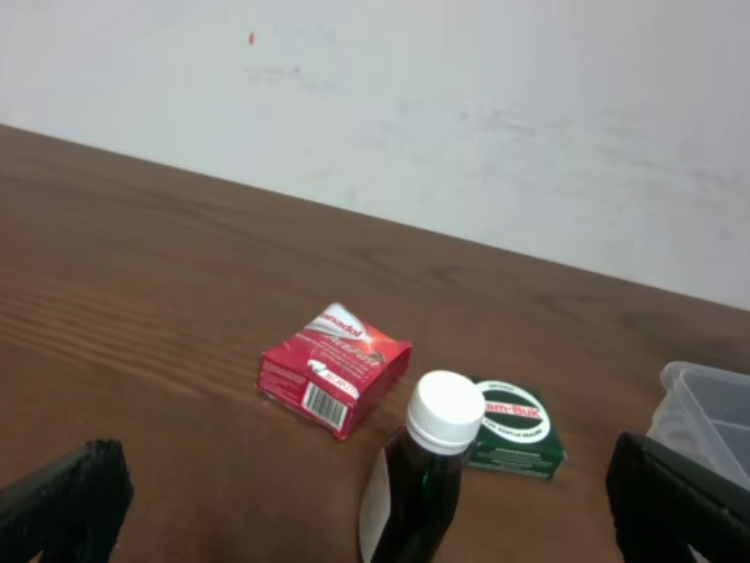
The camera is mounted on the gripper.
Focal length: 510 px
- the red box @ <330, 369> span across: 7 cm.
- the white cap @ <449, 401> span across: 3 cm.
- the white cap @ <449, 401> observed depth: 20 cm.
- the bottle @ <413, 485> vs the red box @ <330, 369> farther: The red box.
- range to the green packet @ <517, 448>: 31 cm.
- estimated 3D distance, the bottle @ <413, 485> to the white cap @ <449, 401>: 4 cm.
